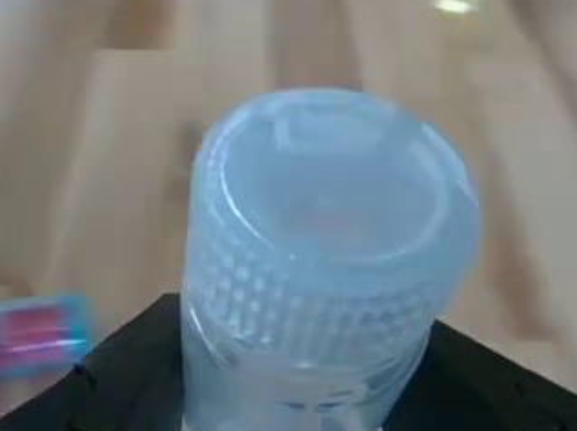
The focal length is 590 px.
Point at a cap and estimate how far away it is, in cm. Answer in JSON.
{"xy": [332, 217], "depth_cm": 6.7}
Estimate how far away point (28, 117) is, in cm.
27.5
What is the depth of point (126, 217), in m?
0.23
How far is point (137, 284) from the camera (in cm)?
21.4
